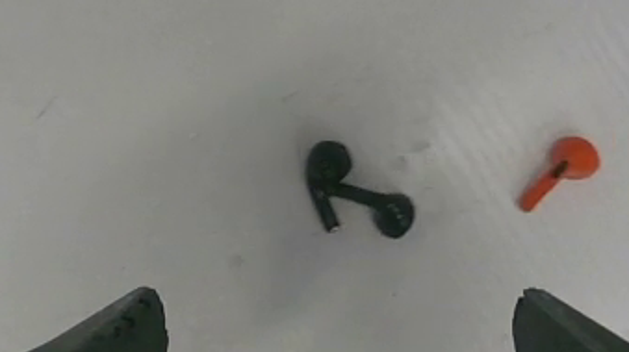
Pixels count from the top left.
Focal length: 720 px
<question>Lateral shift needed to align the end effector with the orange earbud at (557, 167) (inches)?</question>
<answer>Something like 3.0 inches to the right.</answer>
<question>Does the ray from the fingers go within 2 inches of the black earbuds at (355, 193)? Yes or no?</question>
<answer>no</answer>
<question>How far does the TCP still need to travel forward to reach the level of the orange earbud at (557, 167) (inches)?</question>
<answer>Around 3.8 inches to go.</answer>
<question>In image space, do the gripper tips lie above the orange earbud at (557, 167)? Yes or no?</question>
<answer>No.</answer>
